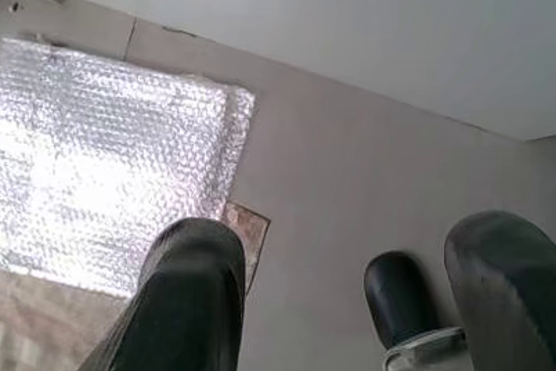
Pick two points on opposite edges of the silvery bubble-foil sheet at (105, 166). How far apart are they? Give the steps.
Real size ~ 28.4 cm
Edge pixels: (79, 285), (129, 65)
Size in pixels = sqrt((129 - 79)**2 + (285 - 65)**2) = 226 px
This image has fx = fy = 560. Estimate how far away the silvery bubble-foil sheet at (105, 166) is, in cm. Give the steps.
Distance from the camera = focal length * real size / size in pixels = 560 * 28.4 / 226 = 70.4 cm
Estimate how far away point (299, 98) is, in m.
0.663
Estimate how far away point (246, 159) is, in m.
0.677
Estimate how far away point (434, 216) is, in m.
0.657
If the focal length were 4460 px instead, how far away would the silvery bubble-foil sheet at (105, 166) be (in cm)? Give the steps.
Distance from the camera = focal length * real size / size in pixels = 4460 * 28.4 / 226 = 560.5 cm
